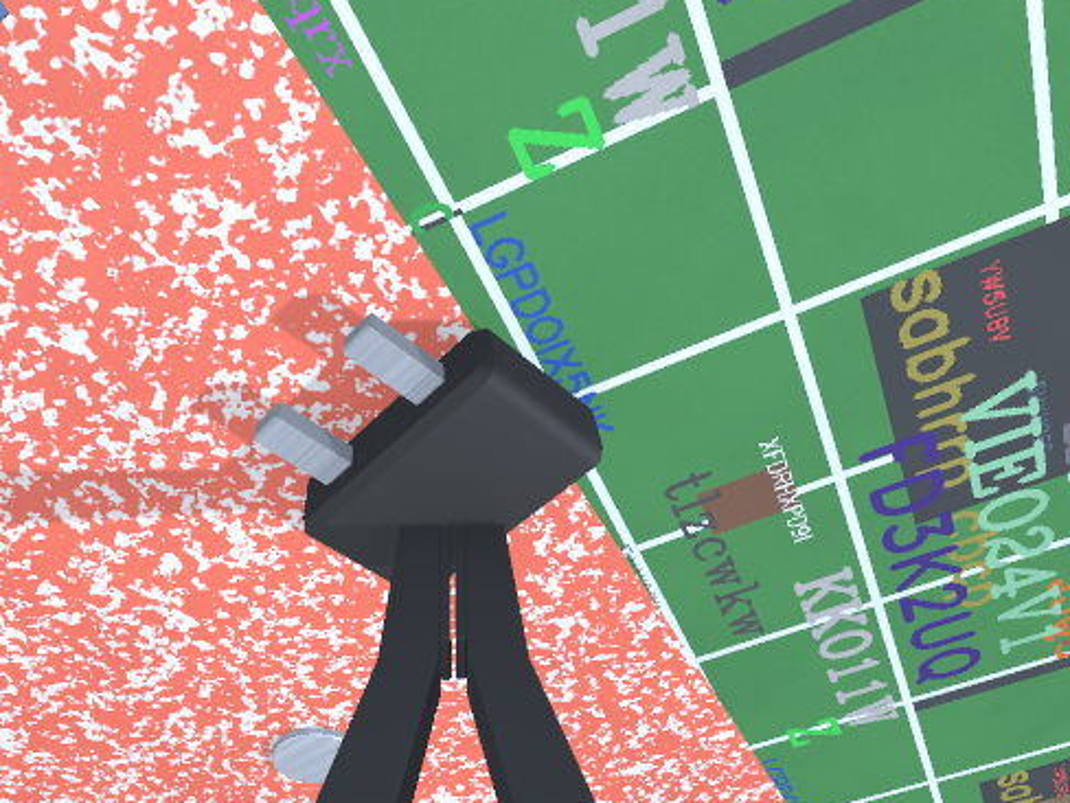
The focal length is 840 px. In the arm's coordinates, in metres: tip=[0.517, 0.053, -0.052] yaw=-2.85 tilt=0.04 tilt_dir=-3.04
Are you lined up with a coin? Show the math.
Coin: pixel (308, 753)
Spot straight below the gripper: (452, 542)
Gap right in the picture ≈ -0.032 m
Gap up in the picture ≈ -0.080 m
Picture right, in the arm's axes = (cos(yaw), sin(yaw)) = (cos(-2.85), sin(-2.85)) = (-0.958, -0.287)
Picture up, in the arm's axes = (-sin(yaw), cos(yaw)) = (0.287, -0.958)
Move = gap right × picture right + gap up × picture up = -0.032 × (-0.958, -0.287) + (-0.080) × (0.287, -0.958) = (0.008, 0.086) m
Target = tip + move = (0.517, 0.053) + (0.008, 0.086) = (0.525, 0.139) m
Distance to move = √(0.008² + 0.086²) = 0.086 m
Lined up (within 0.02 m)? 0.086 ≥ 0.02, so no
